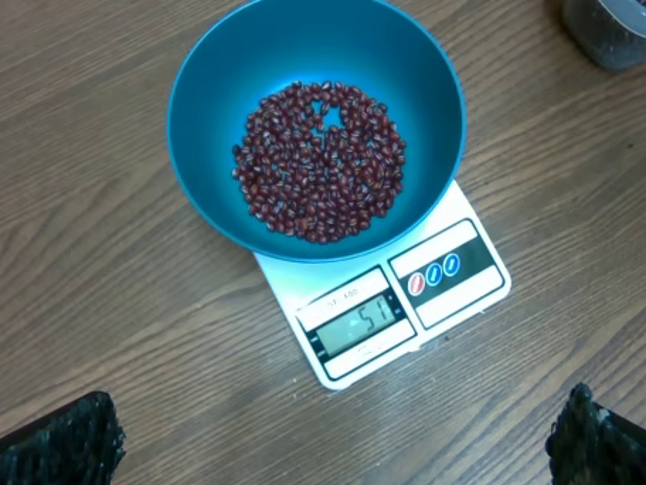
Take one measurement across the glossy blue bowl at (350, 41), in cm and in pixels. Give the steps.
Physical span ≈ 16.7 cm
Edge pixels: (167, 131), (465, 131)
Apparent span = 465 - 167 = 298 px
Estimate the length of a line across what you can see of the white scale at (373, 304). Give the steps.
Physical span ≈ 15.2 cm
Edge pixels: (290, 326), (483, 229)
Apparent span = √((483 - 290)² + (326 - 229)²) = 216 px
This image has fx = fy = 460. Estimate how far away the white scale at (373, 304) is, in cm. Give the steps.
Depth = focal length × physical span / apparent span = 460 × 15.2 / 216 = 32.4 cm
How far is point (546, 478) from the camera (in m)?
0.312
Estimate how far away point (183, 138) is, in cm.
26.8
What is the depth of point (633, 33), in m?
0.313
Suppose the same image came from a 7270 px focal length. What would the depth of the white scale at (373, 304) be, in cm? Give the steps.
Depth = focal length × physical span / apparent span = 7270 × 15.2 / 216 = 511.6 cm
